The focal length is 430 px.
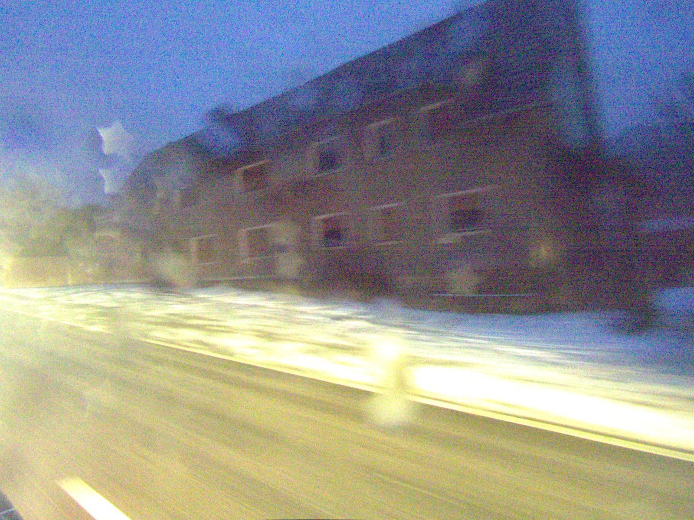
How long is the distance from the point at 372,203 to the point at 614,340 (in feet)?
30.1

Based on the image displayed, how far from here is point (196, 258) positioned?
22622 mm

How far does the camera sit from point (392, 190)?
1508 centimetres

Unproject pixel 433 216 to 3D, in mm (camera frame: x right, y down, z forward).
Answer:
(2783, -1381, 14205)

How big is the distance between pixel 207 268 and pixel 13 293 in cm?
1154

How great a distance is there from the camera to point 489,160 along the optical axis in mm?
13091

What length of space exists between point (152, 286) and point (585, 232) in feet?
65.8

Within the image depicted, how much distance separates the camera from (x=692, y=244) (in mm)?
35172

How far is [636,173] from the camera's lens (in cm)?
1142

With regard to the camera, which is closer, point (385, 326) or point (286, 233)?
point (385, 326)

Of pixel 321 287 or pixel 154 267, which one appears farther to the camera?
pixel 154 267

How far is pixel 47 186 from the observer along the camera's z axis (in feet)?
236

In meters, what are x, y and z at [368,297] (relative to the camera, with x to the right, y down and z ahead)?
(0.68, 1.19, 14.13)

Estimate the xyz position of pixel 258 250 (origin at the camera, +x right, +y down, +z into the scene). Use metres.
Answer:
(-4.08, -0.44, 19.61)

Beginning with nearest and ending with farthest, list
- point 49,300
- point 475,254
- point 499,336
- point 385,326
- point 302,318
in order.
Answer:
point 499,336 → point 385,326 → point 302,318 → point 475,254 → point 49,300

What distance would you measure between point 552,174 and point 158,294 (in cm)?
1472

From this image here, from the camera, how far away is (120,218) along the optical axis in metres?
26.8

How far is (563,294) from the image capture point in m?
11.8

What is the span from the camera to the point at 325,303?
44.7ft

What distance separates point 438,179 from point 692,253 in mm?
31587

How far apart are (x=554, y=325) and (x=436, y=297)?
3706mm

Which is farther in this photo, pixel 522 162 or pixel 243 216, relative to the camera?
pixel 243 216

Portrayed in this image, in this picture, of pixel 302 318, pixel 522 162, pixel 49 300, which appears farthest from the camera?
pixel 49 300
